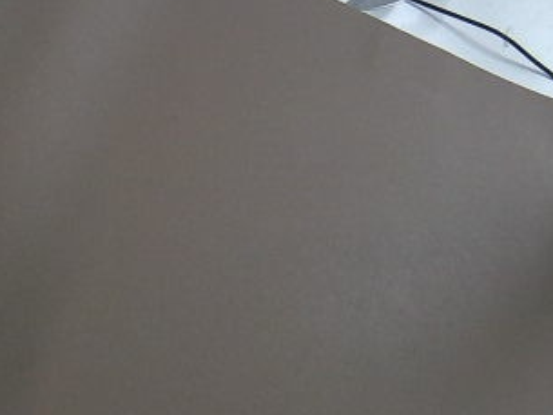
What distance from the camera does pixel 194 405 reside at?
12.19 inches

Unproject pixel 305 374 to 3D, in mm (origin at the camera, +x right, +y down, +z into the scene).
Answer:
(11, 66, 333)

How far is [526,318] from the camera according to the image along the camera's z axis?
38.9 centimetres

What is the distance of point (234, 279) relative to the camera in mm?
344

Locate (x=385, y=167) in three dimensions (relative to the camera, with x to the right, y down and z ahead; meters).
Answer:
(0.051, -0.018, 0.405)

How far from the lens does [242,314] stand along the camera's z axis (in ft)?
1.104

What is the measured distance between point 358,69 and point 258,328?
15.8 cm

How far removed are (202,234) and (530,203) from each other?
173 millimetres

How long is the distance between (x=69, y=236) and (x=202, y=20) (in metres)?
0.139

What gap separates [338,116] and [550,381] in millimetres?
153

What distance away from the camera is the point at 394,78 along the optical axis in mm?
437

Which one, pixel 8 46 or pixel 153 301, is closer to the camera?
pixel 153 301

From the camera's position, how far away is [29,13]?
0.374m

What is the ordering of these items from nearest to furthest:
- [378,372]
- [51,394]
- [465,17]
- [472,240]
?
[51,394] → [378,372] → [472,240] → [465,17]

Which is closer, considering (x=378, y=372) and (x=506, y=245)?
(x=378, y=372)

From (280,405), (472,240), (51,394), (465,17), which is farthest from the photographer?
(465,17)

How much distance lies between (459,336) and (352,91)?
0.428ft

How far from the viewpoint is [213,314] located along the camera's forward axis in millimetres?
332

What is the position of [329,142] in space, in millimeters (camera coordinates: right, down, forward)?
(24, -30, 400)

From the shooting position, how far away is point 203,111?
38.3cm

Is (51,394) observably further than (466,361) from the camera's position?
No

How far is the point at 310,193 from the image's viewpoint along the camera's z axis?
38.1 cm
